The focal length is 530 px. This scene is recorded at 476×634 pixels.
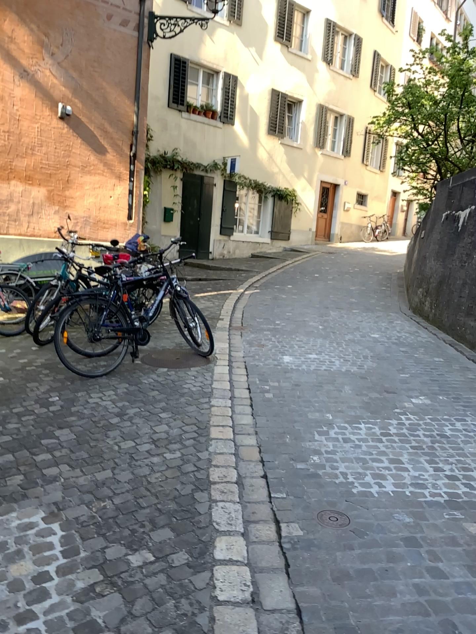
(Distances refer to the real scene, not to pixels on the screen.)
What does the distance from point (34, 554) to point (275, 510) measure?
112 cm

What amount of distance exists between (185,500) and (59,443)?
3.57 feet

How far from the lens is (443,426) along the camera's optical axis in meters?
3.84

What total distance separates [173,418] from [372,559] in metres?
1.76

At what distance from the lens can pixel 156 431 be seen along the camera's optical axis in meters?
3.47

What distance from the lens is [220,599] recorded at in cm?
196

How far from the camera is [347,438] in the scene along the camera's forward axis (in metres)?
3.58

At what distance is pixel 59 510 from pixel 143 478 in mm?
469

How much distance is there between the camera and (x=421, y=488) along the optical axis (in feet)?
9.66

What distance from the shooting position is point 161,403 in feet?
13.0

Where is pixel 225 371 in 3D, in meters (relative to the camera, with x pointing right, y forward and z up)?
(-0.12, 4.84, -0.51)

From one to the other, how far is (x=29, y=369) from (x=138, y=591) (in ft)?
10.6

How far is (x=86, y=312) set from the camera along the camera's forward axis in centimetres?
477

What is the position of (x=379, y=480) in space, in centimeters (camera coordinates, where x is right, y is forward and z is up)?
(80, 301, -94)

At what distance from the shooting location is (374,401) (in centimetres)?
433

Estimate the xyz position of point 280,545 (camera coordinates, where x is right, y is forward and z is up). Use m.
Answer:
(0.18, 2.37, -1.02)

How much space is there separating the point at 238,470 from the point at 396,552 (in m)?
0.99

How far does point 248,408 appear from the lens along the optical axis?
400 cm
